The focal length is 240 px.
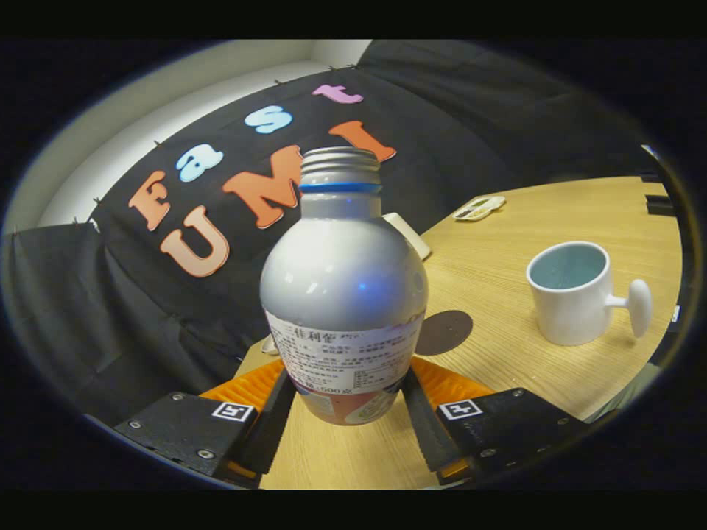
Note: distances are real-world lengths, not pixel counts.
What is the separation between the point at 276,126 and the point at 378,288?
2.629ft

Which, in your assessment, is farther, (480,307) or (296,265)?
(480,307)

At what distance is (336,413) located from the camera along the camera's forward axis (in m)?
0.101

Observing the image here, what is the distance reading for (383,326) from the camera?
0.075 metres

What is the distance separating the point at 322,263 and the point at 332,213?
0.021 meters

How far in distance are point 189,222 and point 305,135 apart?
1.607 feet

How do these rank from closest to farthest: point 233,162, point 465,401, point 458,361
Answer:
point 465,401, point 458,361, point 233,162

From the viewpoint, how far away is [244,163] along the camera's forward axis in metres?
0.640

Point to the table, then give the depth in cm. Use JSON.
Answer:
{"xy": [511, 243], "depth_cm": 30.7}

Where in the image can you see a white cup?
(571, 293)

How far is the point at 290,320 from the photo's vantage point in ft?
0.249

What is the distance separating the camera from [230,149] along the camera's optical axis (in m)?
0.617

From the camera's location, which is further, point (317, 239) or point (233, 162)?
point (233, 162)

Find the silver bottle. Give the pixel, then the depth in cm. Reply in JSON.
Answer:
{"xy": [343, 287], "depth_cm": 7.1}

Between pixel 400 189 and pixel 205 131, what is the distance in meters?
0.707

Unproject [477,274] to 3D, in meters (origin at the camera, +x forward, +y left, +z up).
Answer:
(0.308, -0.175, -0.014)

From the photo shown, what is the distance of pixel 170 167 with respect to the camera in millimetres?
583

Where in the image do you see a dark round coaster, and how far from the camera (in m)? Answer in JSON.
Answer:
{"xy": [445, 331], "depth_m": 0.257}

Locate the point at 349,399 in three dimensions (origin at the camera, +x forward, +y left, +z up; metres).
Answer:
(0.093, 0.001, -0.069)

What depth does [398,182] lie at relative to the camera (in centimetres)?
72.1

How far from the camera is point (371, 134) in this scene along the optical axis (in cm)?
67.7
